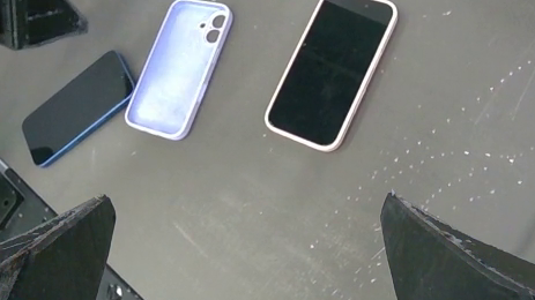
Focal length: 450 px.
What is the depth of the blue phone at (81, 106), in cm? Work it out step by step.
Real span ≈ 14.7 cm
Edge pixels: (29, 148), (127, 70)
Apparent span = √((127 − 29)² + (148 − 70)²) = 125 px
Distance = focal length × real span / apparent span = 450 × 14.7 / 125 = 52.9 cm
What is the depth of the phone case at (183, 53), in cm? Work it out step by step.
Real span ≈ 15.4 cm
Edge pixels: (153, 133), (204, 1)
Apparent span = √((204 − 153)² + (133 − 1)²) = 142 px
Distance = focal length × real span / apparent span = 450 × 15.4 / 142 = 48.8 cm
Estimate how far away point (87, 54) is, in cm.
52.8
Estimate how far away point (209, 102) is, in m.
0.458
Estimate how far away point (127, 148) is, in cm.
47.5
